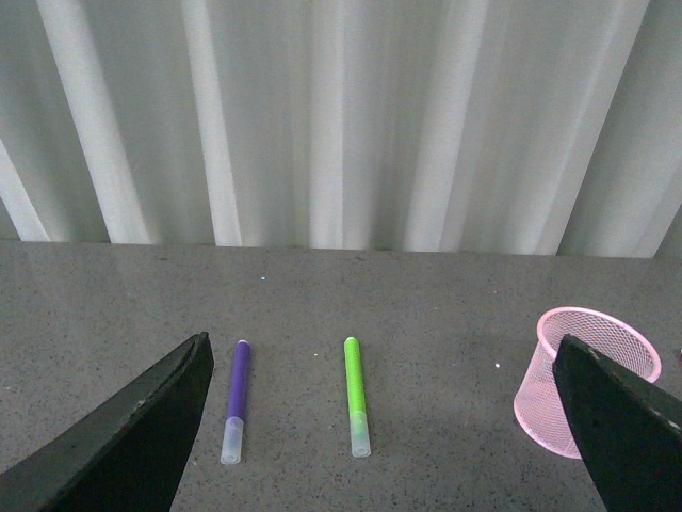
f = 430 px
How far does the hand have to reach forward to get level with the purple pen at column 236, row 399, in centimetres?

20.1 centimetres

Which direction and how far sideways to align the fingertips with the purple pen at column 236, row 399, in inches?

Left 4.2 inches

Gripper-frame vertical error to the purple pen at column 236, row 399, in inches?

Down 9.4 inches

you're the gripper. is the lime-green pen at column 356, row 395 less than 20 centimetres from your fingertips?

No

